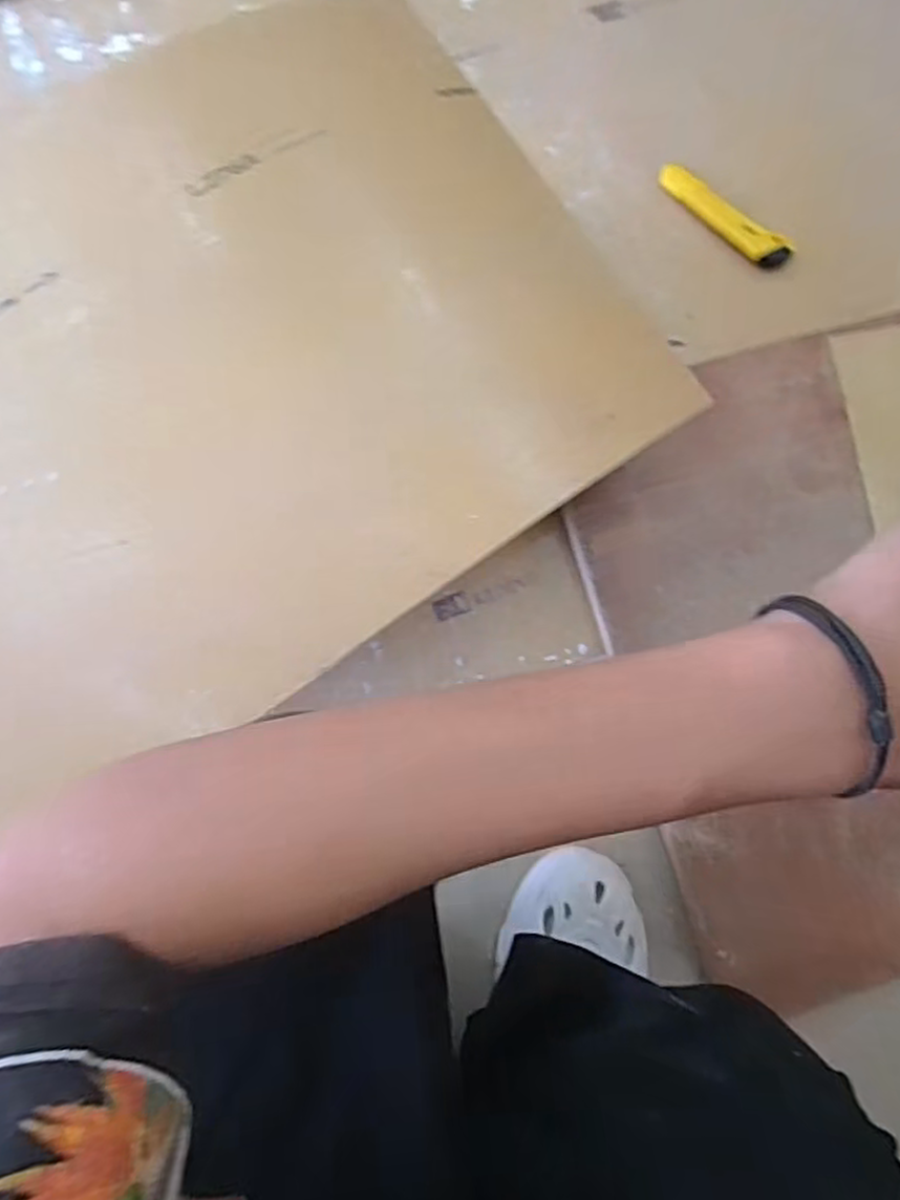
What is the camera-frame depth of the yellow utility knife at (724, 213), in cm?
69.9
